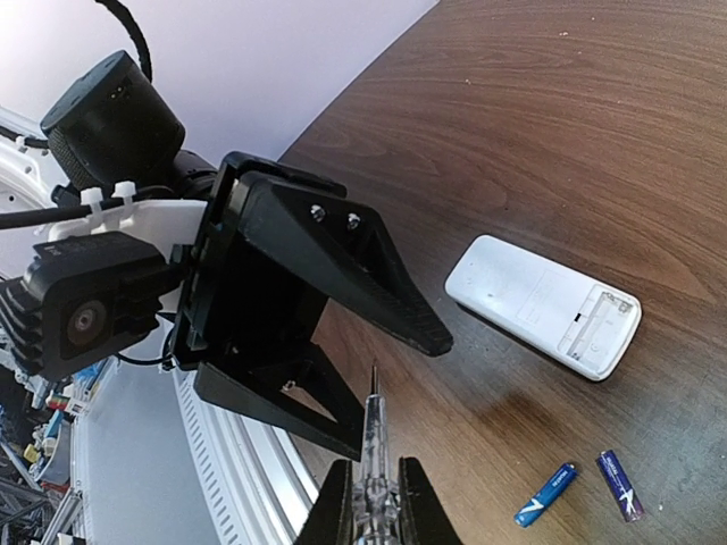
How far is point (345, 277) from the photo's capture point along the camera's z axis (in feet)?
0.384

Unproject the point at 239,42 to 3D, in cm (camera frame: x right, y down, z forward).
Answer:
(-21.9, -38.3, 54.6)

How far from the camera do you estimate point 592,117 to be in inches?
11.23

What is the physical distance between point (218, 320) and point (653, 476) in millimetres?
227

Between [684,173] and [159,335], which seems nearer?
[684,173]

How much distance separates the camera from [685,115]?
225 millimetres

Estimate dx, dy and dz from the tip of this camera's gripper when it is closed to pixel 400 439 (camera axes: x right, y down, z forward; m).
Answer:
(0.020, 0.062, 0.155)

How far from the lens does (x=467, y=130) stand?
374mm

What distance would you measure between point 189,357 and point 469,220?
0.240 metres

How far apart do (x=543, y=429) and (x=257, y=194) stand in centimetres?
19.7

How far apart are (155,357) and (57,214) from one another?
531mm

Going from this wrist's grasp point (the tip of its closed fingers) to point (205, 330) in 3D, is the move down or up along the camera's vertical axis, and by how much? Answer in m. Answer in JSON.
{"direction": "up", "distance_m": 0.031}

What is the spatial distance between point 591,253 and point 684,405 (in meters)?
0.119

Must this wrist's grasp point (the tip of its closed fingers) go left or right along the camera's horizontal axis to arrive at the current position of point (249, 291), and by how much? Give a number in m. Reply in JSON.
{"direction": "left", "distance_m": 0.050}

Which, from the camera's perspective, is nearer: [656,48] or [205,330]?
[205,330]

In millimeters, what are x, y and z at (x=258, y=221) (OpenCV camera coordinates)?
(-37, -16, 124)

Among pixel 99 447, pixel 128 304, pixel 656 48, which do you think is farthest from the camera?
pixel 99 447

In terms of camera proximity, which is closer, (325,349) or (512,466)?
(512,466)

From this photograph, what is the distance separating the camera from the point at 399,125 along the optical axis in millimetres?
456

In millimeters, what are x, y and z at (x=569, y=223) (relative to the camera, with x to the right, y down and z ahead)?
(146, -34, 253)

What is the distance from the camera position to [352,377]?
0.986 feet

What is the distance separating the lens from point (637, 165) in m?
0.238

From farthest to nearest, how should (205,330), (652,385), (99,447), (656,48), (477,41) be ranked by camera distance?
1. (99,447)
2. (477,41)
3. (656,48)
4. (652,385)
5. (205,330)

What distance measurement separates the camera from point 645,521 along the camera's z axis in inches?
5.25

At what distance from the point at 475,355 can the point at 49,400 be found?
0.867 metres

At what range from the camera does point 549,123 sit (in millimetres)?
312

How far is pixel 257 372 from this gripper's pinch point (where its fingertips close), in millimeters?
80
